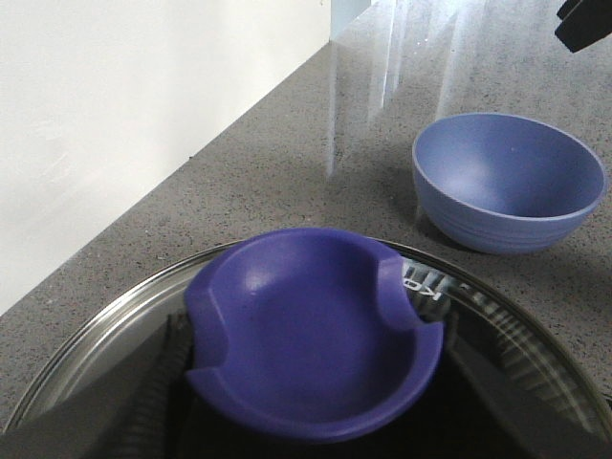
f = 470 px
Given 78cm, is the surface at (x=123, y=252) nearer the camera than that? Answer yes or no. yes
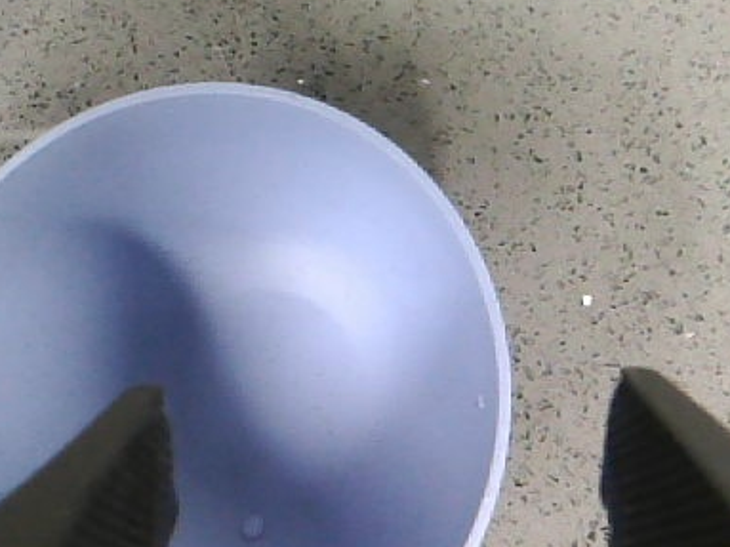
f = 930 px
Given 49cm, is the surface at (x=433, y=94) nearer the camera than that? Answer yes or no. yes
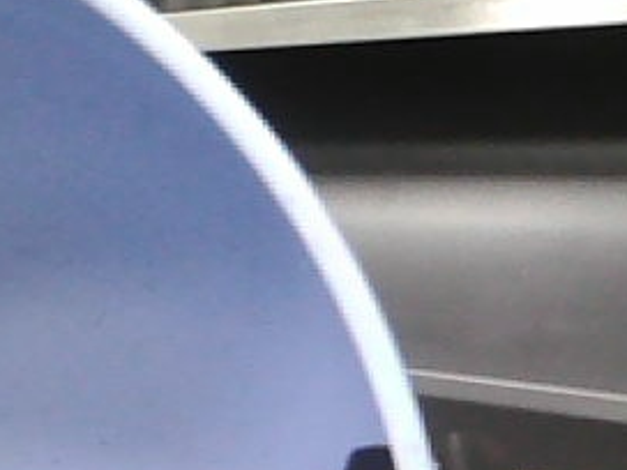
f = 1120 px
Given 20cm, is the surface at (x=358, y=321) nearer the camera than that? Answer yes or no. yes
